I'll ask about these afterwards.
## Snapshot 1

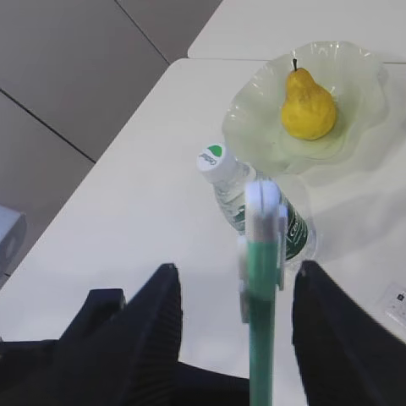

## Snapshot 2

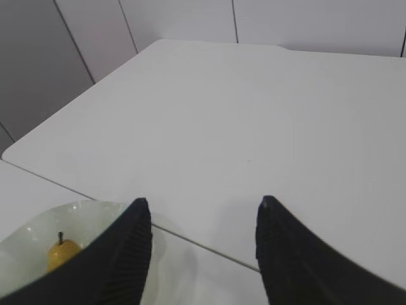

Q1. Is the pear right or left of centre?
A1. left

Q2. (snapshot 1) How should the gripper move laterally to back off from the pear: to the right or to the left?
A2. left

